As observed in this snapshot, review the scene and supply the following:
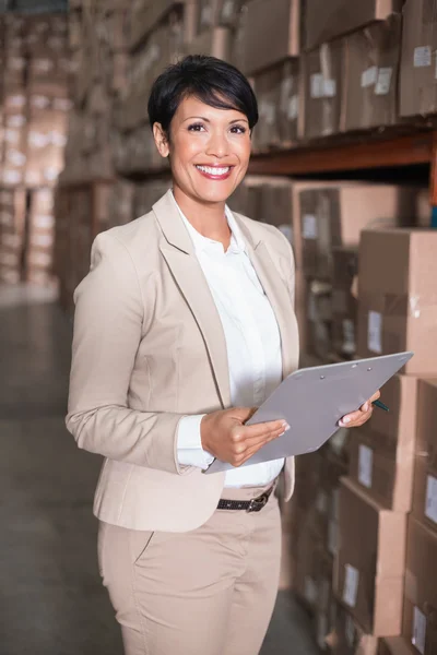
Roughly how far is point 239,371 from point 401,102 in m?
0.98

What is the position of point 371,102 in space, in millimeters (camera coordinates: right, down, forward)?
(423, -622, 2273)

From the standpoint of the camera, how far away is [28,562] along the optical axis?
3305 mm

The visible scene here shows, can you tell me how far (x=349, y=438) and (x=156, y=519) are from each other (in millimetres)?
1124

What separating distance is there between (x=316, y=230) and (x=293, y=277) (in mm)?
897

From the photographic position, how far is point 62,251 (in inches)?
397

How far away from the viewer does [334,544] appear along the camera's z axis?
2.54m

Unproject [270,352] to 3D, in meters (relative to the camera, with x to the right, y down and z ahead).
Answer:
(0.10, 0.05, 1.56)

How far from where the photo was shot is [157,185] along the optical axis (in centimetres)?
493

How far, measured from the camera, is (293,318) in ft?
5.30

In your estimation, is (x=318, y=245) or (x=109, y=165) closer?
(x=318, y=245)

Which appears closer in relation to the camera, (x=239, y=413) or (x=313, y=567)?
(x=239, y=413)

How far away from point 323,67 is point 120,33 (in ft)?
11.8

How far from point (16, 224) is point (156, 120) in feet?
34.6

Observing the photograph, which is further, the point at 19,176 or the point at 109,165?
the point at 19,176

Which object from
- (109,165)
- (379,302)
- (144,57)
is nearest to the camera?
(379,302)

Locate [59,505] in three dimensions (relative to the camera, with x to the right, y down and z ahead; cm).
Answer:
(-75, 84, 388)

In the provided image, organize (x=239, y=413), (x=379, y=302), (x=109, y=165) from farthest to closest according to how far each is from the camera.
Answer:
(x=109, y=165), (x=379, y=302), (x=239, y=413)

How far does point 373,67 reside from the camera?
227 cm

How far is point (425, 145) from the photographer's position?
2.21 meters

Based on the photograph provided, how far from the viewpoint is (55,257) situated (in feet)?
37.0

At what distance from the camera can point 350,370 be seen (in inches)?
49.8

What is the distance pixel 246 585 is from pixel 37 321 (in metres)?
7.63
